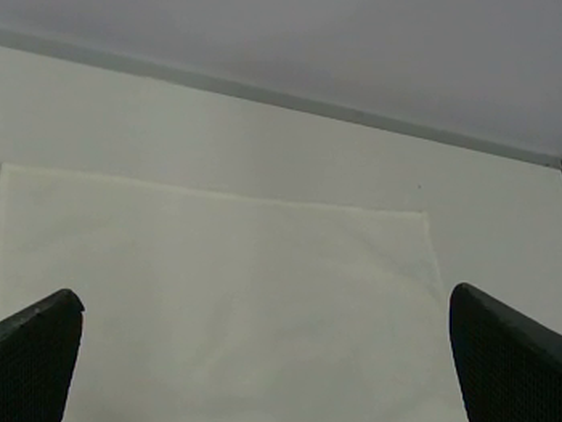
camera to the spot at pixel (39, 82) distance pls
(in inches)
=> 24.3 inches or so.
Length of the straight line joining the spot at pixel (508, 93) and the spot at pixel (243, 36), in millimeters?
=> ~376 millimeters
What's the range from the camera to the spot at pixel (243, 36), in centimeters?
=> Estimated at 69.5 centimeters.
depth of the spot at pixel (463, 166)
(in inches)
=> Somewhere near 33.8 inches.
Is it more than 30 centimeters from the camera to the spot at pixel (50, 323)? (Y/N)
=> N
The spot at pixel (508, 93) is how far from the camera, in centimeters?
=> Its depth is about 84.4 centimeters.
